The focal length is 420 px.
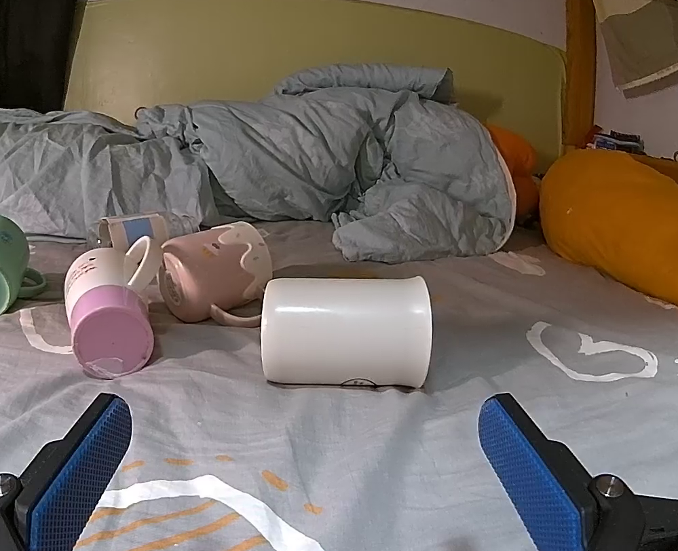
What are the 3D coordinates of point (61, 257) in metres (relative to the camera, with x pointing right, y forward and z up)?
(-0.384, 0.487, 0.025)

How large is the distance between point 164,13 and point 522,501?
1.16 m

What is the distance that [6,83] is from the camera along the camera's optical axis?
0.77 m

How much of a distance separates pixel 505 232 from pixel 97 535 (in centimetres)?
75.5

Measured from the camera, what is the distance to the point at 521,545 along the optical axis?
0.15 meters

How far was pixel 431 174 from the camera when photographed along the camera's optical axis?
2.657 feet

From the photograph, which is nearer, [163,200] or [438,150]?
[163,200]

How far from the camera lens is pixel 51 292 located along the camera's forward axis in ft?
1.26

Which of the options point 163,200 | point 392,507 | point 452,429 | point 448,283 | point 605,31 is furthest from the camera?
point 605,31

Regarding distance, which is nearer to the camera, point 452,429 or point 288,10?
point 452,429

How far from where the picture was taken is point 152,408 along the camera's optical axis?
0.24 m

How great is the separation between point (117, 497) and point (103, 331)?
0.14 metres

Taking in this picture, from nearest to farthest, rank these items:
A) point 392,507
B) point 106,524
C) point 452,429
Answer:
point 106,524 < point 392,507 < point 452,429

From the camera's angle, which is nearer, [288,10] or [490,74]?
[288,10]

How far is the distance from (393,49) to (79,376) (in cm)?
105.5

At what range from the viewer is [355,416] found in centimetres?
25.1

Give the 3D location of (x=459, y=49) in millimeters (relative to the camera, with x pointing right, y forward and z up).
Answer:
(351, 1018, 630)

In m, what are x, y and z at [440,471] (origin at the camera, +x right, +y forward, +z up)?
(0.058, 0.207, -0.107)

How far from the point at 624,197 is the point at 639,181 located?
0.160ft

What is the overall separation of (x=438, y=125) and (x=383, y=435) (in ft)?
2.38

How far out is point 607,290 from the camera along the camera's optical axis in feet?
1.81

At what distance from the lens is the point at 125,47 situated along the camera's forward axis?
858 mm

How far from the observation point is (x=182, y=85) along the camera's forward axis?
926 mm
